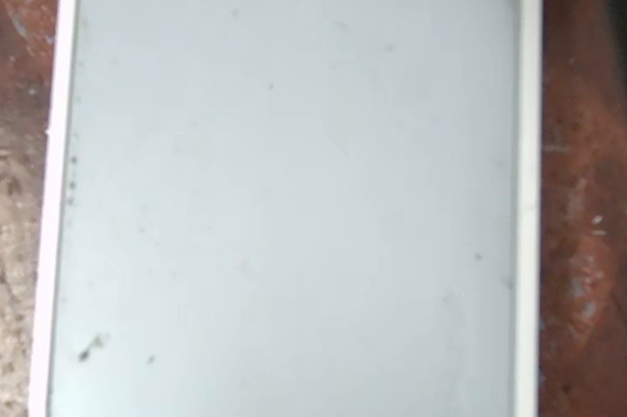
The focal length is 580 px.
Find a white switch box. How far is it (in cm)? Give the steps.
Location: (282, 192)
Endpoints: (47, 139), (539, 145)
Span in pixels = √((539 - 47)² + (145 - 139)²) = 492 px
Real span ≈ 7.2 cm
Depth = focal length · real span / span in pixels = 580 · 7.2 / 492 = 8.5 cm
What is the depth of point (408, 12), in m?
0.084
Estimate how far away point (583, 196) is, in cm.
10.2
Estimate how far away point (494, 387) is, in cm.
7.9
